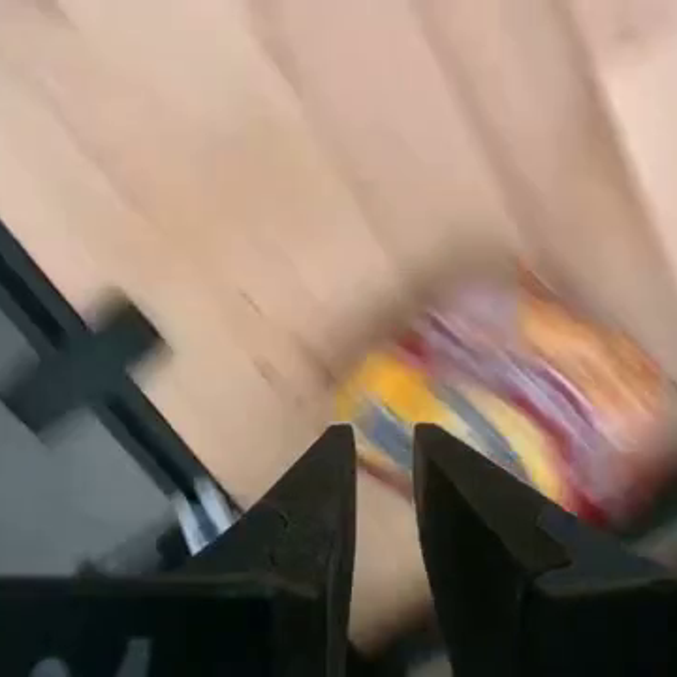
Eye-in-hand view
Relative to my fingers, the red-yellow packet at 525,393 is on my right.
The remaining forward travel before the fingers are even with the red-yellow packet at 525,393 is 0.08 m.
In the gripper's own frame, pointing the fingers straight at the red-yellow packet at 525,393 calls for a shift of 0.05 m to the right and 0.03 m down.
